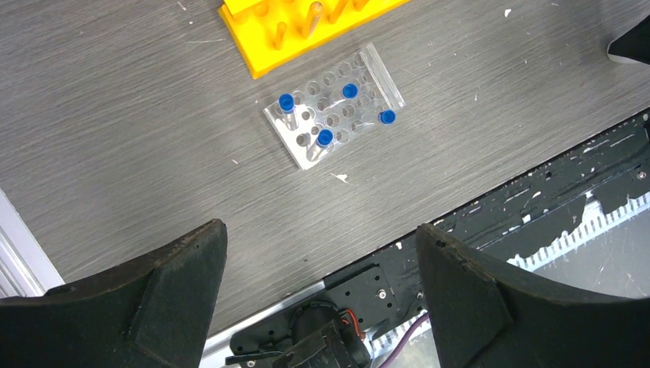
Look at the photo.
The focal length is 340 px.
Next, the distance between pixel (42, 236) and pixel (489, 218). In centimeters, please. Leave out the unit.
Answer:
51.2
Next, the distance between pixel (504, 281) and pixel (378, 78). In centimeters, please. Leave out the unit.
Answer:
31.3
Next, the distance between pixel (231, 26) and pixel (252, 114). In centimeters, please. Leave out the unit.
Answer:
8.9
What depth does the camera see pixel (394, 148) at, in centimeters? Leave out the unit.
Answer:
40.6
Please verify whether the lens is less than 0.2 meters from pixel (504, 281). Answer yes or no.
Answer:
yes
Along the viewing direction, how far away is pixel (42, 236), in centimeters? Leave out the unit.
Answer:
35.4
